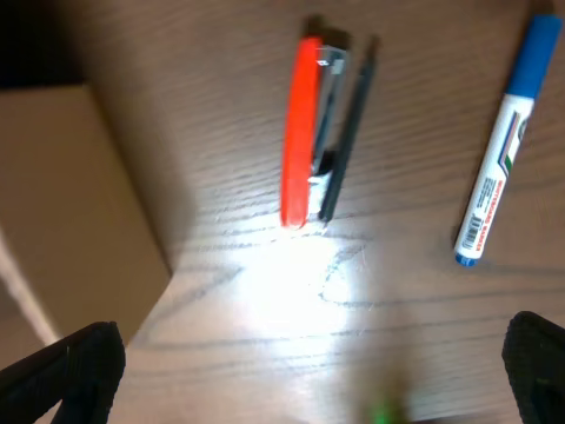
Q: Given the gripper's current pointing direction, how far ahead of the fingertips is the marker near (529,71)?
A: 13.0 centimetres
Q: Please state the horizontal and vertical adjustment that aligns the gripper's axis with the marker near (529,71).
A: 11.1 centimetres right; 5.6 centimetres up
